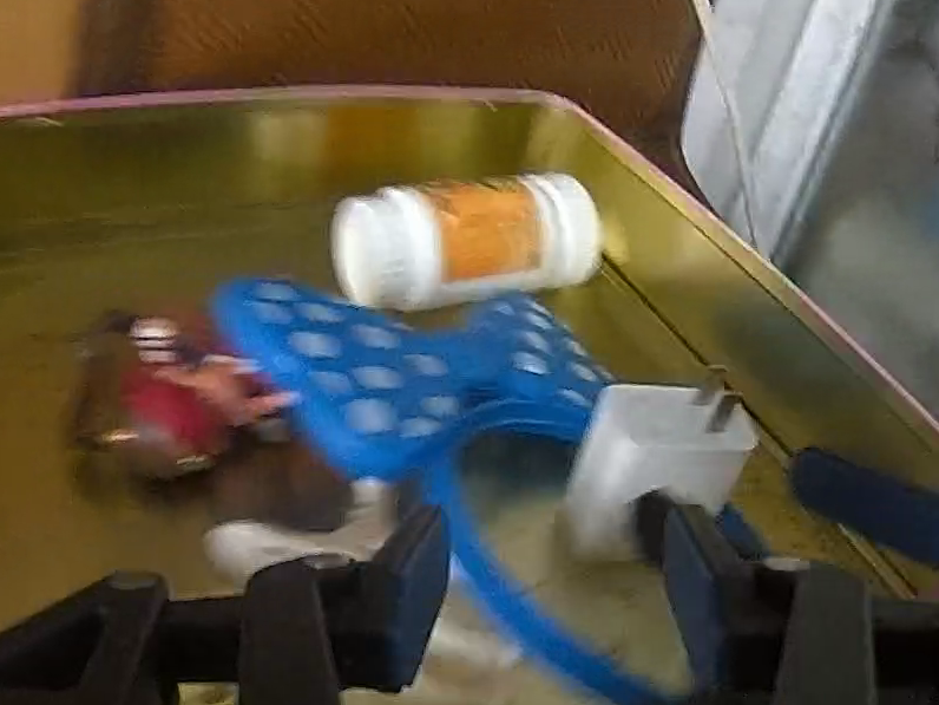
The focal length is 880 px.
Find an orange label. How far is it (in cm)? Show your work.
Position in the image: (491, 228)
Edge pixels: (477, 183), (491, 277)
Apparent span = √((491 − 477)² + (277 − 183)²) = 95 px
True span ≈ 4.3 cm
Distance = focal length × true span ÷ apparent span = 880 × 4.3 ÷ 95 = 39.8 cm
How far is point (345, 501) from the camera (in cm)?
27.7
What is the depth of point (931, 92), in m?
0.50
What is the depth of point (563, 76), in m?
0.50
